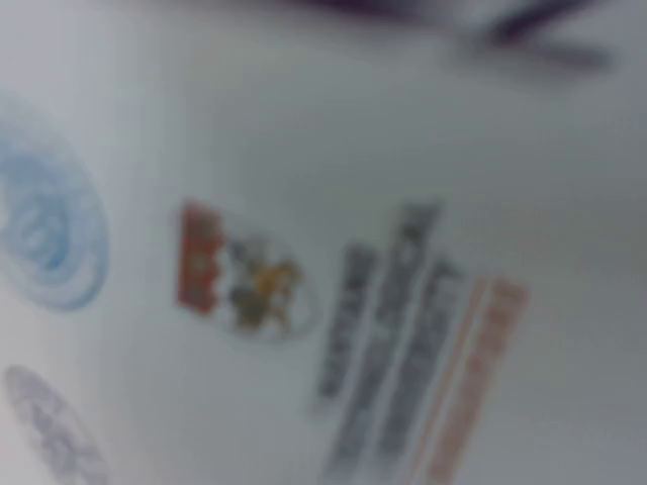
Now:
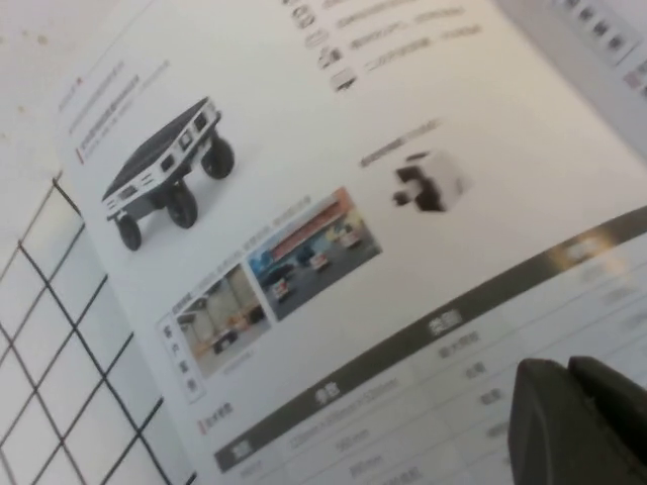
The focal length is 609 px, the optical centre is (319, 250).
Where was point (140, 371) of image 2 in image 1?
out of view
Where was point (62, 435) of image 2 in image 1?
out of view
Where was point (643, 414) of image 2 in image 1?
on the gripper
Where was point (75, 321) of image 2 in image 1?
out of view
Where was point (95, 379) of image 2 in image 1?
out of view
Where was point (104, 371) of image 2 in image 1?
out of view
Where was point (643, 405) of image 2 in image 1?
on the gripper
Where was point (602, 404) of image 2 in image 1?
on the gripper
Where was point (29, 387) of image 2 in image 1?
out of view
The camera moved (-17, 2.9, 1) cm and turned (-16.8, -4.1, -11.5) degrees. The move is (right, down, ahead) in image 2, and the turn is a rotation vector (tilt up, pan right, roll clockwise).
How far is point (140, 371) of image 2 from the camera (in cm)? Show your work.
Match in image 1: out of view, so can't triangulate
Depth by eye ≈ 36.2 cm
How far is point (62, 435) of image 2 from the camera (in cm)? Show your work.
Match in image 1: out of view, so can't triangulate
Depth by eye ≈ 39.1 cm
